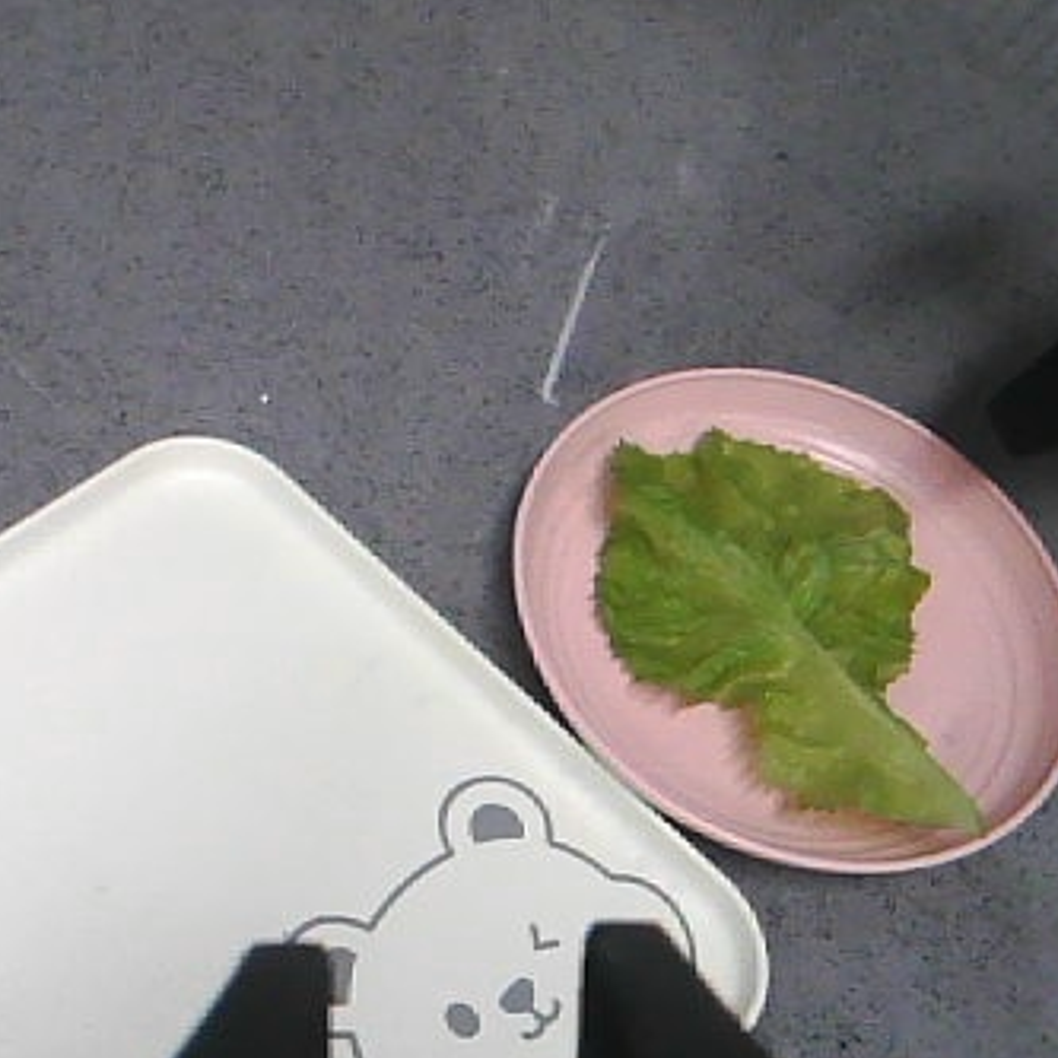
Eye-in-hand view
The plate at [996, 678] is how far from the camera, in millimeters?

Approx. 534 millimeters.

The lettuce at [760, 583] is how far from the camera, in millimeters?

Approx. 516 millimeters.

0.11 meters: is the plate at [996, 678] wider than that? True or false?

True.

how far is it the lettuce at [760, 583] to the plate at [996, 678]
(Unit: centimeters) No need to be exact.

Approx. 9 centimeters.

